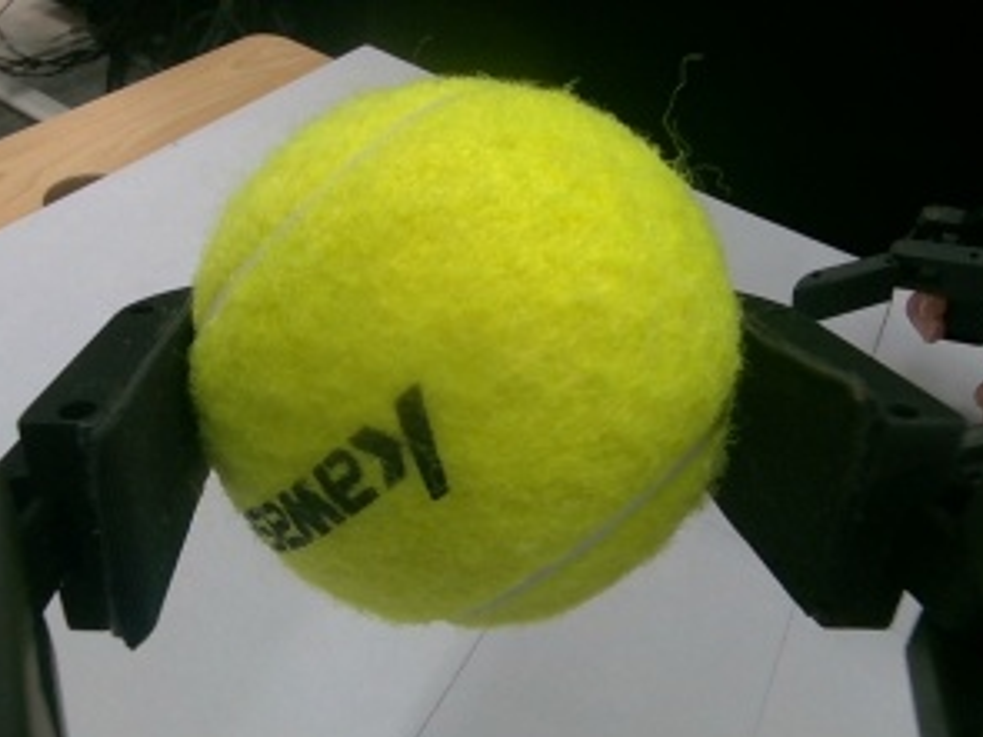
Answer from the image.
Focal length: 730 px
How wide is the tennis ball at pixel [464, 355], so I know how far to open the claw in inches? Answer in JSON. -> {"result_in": 3}
